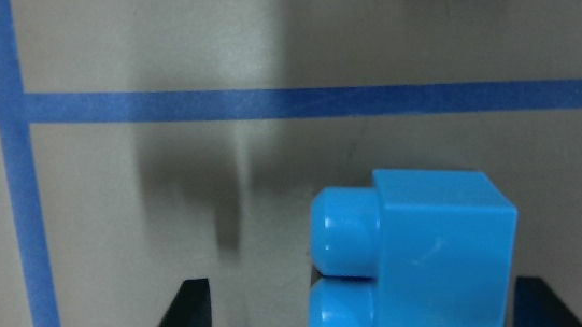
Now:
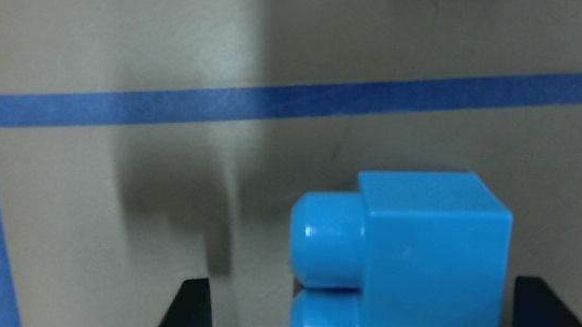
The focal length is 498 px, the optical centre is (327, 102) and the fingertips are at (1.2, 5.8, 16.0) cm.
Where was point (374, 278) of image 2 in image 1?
[389, 268]
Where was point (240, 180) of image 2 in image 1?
[262, 176]
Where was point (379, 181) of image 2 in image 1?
[393, 178]
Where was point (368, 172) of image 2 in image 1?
[383, 170]
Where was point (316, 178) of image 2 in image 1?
[334, 174]
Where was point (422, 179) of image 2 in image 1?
[433, 176]
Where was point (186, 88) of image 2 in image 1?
[214, 89]
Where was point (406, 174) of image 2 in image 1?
[418, 172]
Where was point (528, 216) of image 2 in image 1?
[533, 214]
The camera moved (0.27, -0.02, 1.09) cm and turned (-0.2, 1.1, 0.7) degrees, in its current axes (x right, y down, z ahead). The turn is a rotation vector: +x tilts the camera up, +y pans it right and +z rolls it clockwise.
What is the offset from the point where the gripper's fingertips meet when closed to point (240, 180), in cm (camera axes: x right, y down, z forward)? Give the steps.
In image 1: (262, 176)
Lens distortion: small
Without the rotation = (262, 176) rotated by (0.2, -1.1, -0.7) degrees = (253, 175)
Parallax in x = 253 - 240 = 13 px
Pixels from centre = 253 - 327 = -74 px
Depth = (focal length * move right - pixels from centre * move ahead) / parallax = (498 * 0.27 - (-74) * 1.09) / 13 = (134.46 - (-80.66)) / 13 = 215.12 / 13 = 16.5 cm
Right of the camera = (x - centre x) * depth / focal length = (240 - 327) * 16.5 / 498 = -2.9 cm
Down from the camera = (y - centre y) * depth / focal length = (180 - 102) * 16.5 / 498 = 2.6 cm
Offset = (right, down, depth) - fingertips = (-2.9, 2.6, 16.5) - (1.2, 5.8, 16.0) = (-4.1, -3.2, 0.5) cm
Is that point where the fingertips would close? no
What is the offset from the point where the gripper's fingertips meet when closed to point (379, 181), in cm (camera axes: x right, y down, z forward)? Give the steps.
In image 1: (393, 178)
Lens distortion: small
Without the rotation = (393, 178) rotated by (0.2, -1.1, -0.7) degrees = (384, 175)
Parallax in y = 175 - 181 = -6 px, too small to triangulate
Depth ≈ 14.7 cm
Right of the camera = (x - centre x) * depth / focal length = (379 - 327) * 14.7 / 498 = 1.5 cm
Down from the camera = (y - centre y) * depth / focal length = (181 - 102) * 14.7 / 498 = 2.3 cm
Offset = (right, down, depth) - fingertips = (1.5, 2.3, 14.7) - (1.2, 5.8, 16.0) = (0.3, -3.5, -1.3) cm
Is that point where the fingertips would close? no
